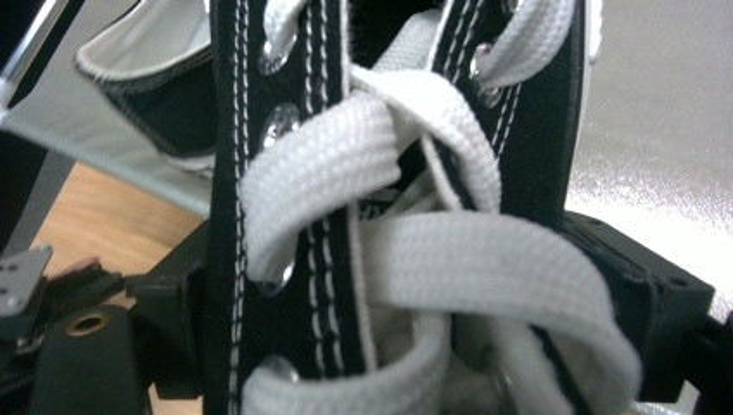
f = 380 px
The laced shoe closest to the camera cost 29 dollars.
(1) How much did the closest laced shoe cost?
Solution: 29 dollars
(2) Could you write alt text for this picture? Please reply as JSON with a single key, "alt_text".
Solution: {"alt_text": "Close-up of a black shoe with thick white laces and metal eyelets, with part of another shoe behind it."}
(3) camera to the spot at pixel (50, 341) distance pls
(Unit: millimeters) Reply in plain English.
Solution: 58 millimetres, roughly.
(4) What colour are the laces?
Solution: The laces are white.
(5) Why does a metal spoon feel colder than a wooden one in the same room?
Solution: Metal conducts heat away from your hand faster than wood does.
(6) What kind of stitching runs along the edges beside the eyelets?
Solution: Parallel rows of pale stitches run along the dark fabric.
(7) depth of the spot at pixel (166, 71)
(Unit: millimeters) Reply in plain English.
Solution: Estimated at 125 millimetres.
(8) farther from camera: the sneaker located at (286, 173) than the spot at pixel (128, 25)?
Solution: no
